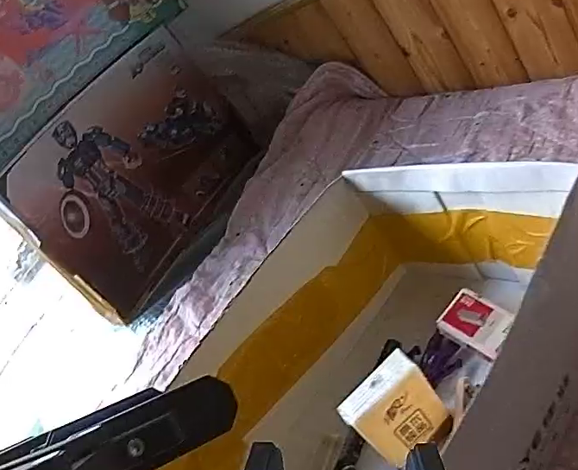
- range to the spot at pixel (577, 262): 26.4 cm
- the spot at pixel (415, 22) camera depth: 70.1 cm
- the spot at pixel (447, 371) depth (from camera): 36.4 cm
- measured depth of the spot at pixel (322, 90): 85.1 cm
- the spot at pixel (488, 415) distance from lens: 21.2 cm
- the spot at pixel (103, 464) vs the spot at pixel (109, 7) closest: The spot at pixel (103, 464)
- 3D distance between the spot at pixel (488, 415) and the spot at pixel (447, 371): 15.5 cm
